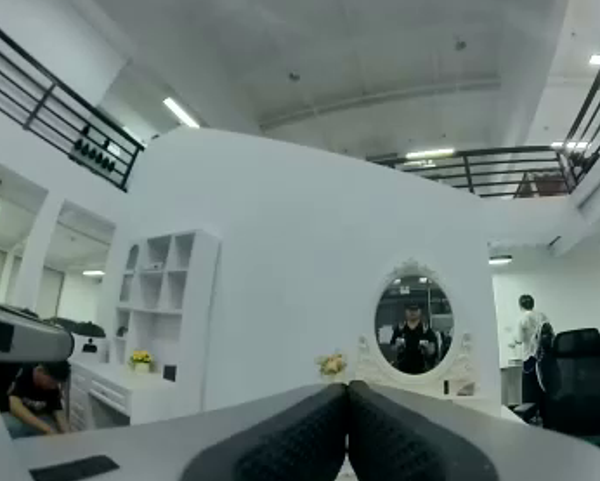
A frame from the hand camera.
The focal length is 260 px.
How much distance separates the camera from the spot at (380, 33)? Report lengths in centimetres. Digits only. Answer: 377.7
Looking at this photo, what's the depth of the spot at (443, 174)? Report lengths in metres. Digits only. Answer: 3.447
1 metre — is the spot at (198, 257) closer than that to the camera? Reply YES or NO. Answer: NO
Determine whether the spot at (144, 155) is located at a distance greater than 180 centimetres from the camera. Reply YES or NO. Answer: YES
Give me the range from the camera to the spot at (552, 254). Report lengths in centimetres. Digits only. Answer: 310.1
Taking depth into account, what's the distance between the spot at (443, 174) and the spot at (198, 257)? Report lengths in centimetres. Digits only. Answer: 339.2
